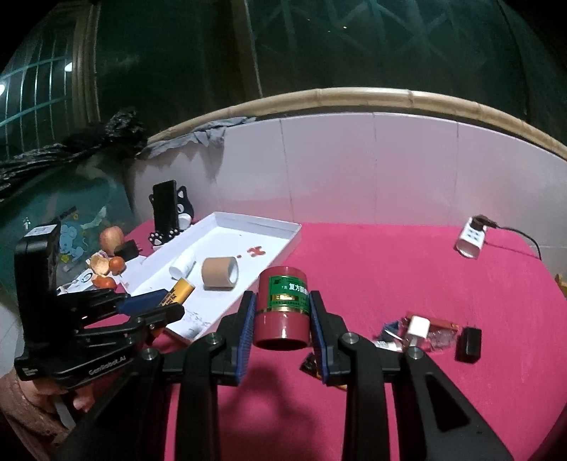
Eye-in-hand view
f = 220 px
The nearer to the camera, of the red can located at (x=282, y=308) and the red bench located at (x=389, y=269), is the red can.
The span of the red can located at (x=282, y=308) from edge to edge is 2.6 cm.
